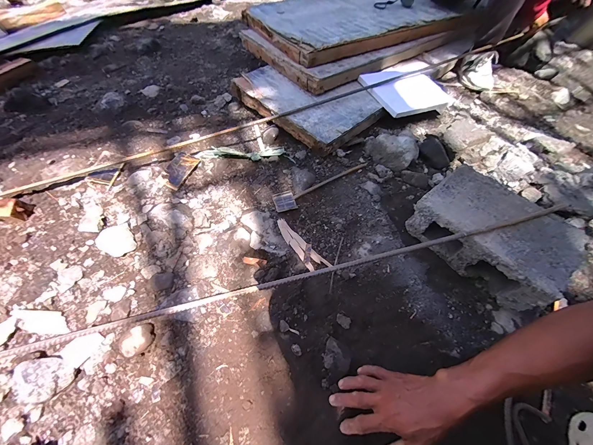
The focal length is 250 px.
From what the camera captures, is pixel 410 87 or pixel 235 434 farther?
pixel 410 87

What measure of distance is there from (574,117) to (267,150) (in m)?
1.17

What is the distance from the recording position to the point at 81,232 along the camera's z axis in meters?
0.58

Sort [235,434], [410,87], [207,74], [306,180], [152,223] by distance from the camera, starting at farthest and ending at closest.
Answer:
1. [207,74]
2. [410,87]
3. [306,180]
4. [152,223]
5. [235,434]

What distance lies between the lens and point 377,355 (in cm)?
49.1

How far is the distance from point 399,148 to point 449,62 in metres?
0.68

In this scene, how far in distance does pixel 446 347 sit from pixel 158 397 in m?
0.54

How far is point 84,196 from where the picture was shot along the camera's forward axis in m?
0.62

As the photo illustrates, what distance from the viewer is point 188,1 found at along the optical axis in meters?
1.55

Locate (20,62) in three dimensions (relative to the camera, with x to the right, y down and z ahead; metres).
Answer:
(-1.011, -0.587, 0.927)

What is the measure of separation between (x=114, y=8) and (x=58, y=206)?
1.30m

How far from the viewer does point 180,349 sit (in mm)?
470

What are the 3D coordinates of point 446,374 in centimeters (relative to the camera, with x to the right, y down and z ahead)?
(21.8, 22.0, 36.8)

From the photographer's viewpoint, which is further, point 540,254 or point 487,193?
point 487,193

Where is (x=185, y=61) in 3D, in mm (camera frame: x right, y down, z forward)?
(-462, -672, 1058)

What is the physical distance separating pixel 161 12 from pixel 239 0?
538 mm

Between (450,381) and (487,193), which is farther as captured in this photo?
(487,193)

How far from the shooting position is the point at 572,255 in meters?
0.46

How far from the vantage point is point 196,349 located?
1.550 ft

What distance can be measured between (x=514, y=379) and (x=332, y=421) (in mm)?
271

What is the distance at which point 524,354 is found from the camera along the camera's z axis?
1.094 feet

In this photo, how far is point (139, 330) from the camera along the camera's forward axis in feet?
1.55

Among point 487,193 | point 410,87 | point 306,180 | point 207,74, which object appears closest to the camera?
point 487,193
